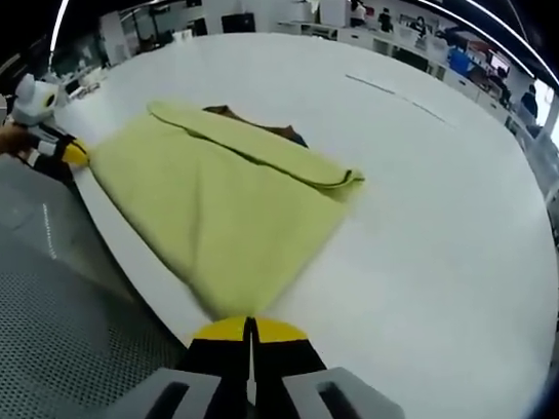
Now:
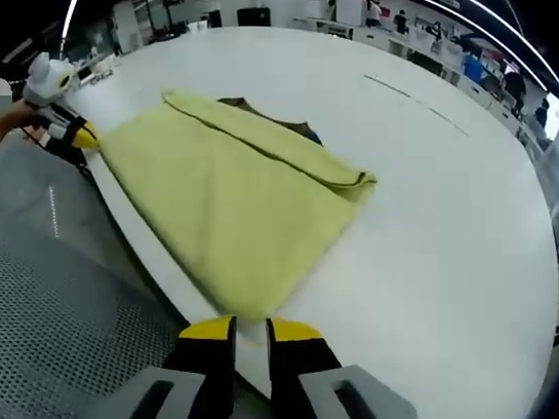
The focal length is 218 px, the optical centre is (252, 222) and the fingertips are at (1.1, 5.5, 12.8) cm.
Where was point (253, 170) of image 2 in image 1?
[240, 176]
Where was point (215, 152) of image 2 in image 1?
[202, 161]
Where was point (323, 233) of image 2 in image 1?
[311, 234]
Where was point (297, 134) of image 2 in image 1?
[283, 138]
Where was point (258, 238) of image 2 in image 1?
[244, 244]
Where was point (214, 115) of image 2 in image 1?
[200, 124]
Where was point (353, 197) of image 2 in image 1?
[340, 196]
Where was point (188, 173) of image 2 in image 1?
[173, 184]
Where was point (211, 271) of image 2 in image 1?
[203, 277]
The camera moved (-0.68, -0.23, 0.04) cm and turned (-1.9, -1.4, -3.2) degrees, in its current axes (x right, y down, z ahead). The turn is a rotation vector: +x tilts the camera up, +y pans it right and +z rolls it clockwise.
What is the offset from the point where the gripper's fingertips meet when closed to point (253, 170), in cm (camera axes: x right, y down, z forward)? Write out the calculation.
In image 1: (240, 176)
Lens distortion: small
Without the rotation = (240, 176) rotated by (1.9, 1.4, 3.2) degrees = (248, 168)
Shift in x = 248 - 253 = -5 px, too small to triangulate
Estimated depth ≈ 20.7 cm
Right of the camera = (x - centre x) × depth / focal length = (253 - 252) × 20.7 / 218 = 0.1 cm
Down from the camera = (y - centre y) × depth / focal length = (170 - 222) × 20.7 / 218 = -4.9 cm
Offset = (right, down, depth) - fingertips = (0.1, -4.9, 20.7) - (1.1, 5.5, 12.8) = (-1.0, -10.4, 7.9) cm
Between the fingers? no
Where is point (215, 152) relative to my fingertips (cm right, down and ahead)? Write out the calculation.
In image 1: (202, 161)
Lens distortion: small
Without the rotation = (202, 161) rotated by (1.9, 1.4, 3.2) degrees = (211, 151)
Shift in x = 211 - 215 = -4 px, too small to triangulate
Estimated depth ≈ 22.9 cm
Right of the camera ≈ -4.0 cm
Down from the camera ≈ -7.7 cm
Offset = (right, down, depth) - fingertips = (-4.0, -7.7, 22.9) - (1.1, 5.5, 12.8) = (-5.1, -13.2, 10.1) cm
Between the fingers? no
